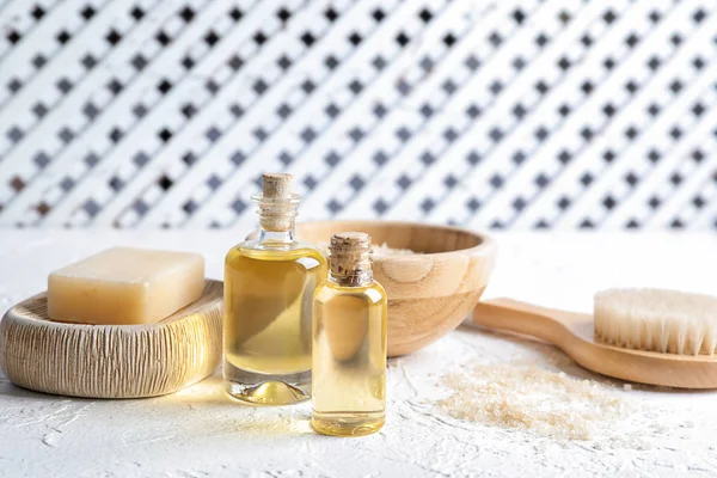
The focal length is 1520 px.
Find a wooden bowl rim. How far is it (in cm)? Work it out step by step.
Position in the image: (477, 247)
Edge pixels: (298, 224), (494, 245)
Size in the image = √((494 - 298)² + (245 - 224)²) = 197 px
Actual size ≈ 11.0 cm
Distance = focal length · actual size / size in the image = 1520 · 11.0 / 197 = 84.9 cm
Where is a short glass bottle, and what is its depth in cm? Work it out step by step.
Position in the image: (271, 304)
Edge pixels: (264, 402), (279, 175)
Size in the image = √((279 - 264)² + (402 - 175)²) = 227 px
Actual size ≈ 11.6 cm
Distance = focal length · actual size / size in the image = 1520 · 11.6 / 227 = 77.7 cm
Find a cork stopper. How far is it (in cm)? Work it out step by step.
Position in the image: (277, 202)
Edge pixels: (276, 172), (277, 231)
Size in the image = √((277 - 276)² + (231 - 172)²) = 59 px
Actual size ≈ 3.0 cm
Distance = focal length · actual size / size in the image = 1520 · 3.0 / 59 = 77.3 cm
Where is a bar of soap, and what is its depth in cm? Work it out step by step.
Position in the image: (126, 287)
Edge pixels: (48, 298), (203, 275)
Size in the image = √((203 - 48)² + (298 - 275)²) = 157 px
Actual size ≈ 8.2 cm
Distance = focal length · actual size / size in the image = 1520 · 8.2 / 157 = 79.4 cm
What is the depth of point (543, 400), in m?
0.80
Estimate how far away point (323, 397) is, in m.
0.74
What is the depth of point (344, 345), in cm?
73.9
